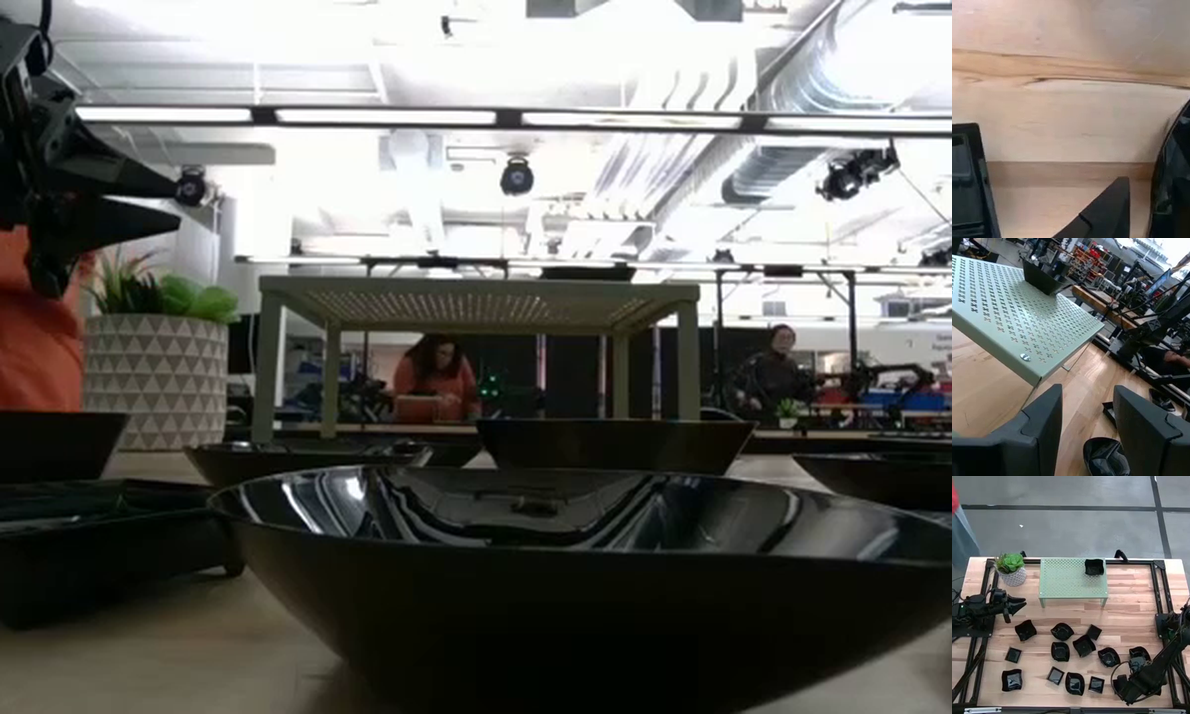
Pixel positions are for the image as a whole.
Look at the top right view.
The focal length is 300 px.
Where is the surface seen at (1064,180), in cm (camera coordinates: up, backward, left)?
(-2.7, -13.3, 0.2)

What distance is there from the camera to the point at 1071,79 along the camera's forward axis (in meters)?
0.12

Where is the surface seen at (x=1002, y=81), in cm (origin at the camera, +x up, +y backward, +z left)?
(1.3, -11.6, 2.4)

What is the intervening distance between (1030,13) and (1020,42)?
0.035 ft

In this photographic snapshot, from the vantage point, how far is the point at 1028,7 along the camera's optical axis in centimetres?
10.7

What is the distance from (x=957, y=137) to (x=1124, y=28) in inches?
2.84

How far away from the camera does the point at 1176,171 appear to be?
12.6 cm

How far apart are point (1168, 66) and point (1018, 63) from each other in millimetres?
58

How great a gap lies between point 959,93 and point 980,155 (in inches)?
0.92

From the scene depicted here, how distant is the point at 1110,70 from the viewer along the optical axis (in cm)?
11.6

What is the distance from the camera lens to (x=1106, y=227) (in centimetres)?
6.6

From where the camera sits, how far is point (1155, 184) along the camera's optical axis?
0.13 metres

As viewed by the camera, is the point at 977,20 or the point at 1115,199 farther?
the point at 977,20

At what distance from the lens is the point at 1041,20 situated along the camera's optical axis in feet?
0.36

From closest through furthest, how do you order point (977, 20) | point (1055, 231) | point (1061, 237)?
point (1061, 237)
point (977, 20)
point (1055, 231)

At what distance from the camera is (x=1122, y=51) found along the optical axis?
0.11m

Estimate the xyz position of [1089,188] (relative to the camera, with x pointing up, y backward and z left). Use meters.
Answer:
(-0.032, -0.136, -0.009)

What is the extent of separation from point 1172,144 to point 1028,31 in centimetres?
7.3

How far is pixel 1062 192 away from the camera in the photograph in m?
0.14

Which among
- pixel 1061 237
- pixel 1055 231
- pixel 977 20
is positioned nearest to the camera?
pixel 1061 237

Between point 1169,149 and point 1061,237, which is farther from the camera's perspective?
point 1169,149

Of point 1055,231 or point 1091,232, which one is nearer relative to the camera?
point 1091,232

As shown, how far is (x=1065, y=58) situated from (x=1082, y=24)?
0.045 feet
